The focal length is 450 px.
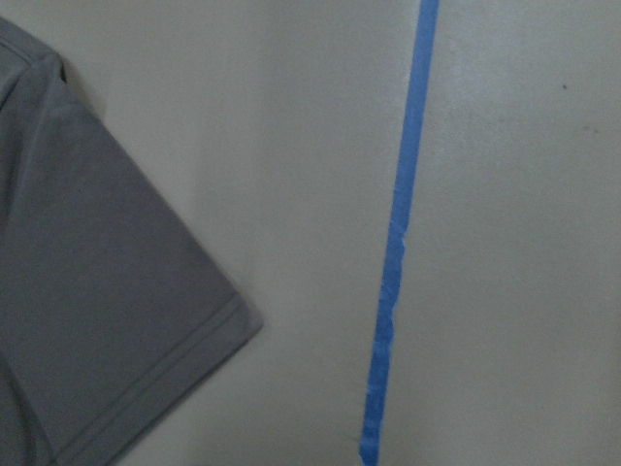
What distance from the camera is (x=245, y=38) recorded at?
26.5 centimetres

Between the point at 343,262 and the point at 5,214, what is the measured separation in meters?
0.20

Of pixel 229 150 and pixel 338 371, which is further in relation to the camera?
pixel 229 150

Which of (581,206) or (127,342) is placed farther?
(127,342)

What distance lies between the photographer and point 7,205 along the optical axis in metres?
0.27

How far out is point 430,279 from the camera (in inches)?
9.25

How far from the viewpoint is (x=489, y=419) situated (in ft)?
0.73

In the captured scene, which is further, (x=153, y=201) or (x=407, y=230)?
(x=153, y=201)

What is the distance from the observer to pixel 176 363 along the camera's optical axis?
0.815 feet

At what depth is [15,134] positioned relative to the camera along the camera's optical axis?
0.27 m

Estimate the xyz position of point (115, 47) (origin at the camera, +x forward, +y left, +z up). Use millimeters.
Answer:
(275, 120, 113)

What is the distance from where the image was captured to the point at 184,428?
24.5cm

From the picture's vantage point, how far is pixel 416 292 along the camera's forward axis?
23.5cm

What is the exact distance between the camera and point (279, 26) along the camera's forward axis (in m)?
0.26

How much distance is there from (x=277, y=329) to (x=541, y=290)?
0.14 m

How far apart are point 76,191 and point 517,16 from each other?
27.0 centimetres

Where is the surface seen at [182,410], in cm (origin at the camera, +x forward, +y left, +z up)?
(24.6, 7.1, -9.8)

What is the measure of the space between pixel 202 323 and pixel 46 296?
0.10 meters

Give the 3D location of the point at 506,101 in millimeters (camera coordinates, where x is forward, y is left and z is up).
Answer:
(240, -104, 70)

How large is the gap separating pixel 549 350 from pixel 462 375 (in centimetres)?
4.5

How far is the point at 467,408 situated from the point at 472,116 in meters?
0.15
